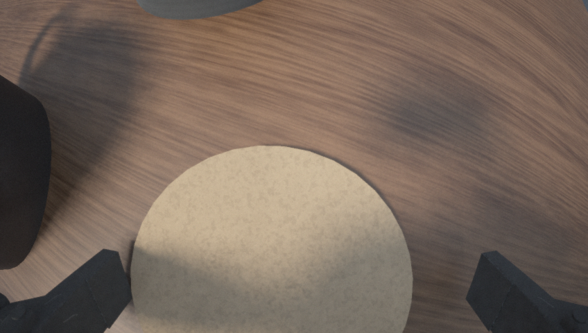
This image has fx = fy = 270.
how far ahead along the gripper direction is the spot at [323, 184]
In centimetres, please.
1.8 cm
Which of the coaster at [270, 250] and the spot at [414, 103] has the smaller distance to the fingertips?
the coaster
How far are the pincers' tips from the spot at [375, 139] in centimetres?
5.4 cm
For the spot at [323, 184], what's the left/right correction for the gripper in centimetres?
right 0.7 cm
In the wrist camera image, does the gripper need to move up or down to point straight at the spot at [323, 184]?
up
